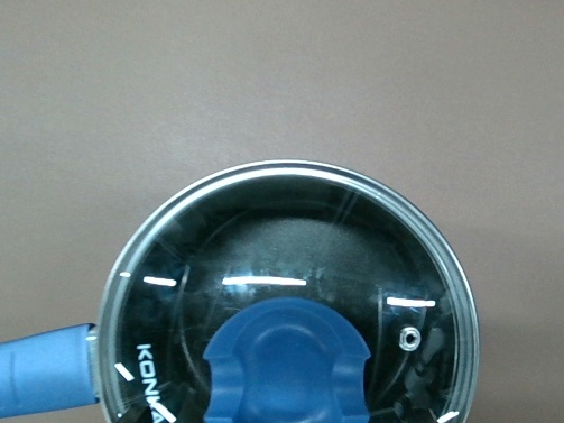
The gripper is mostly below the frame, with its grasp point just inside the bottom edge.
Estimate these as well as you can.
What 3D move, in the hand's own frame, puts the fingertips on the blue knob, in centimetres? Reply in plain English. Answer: 0 cm to the right, 1 cm up and 1 cm back to get there.
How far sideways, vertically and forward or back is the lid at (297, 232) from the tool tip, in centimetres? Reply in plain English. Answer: The fingertips need to go 0 cm to the right, 7 cm up and 6 cm forward.
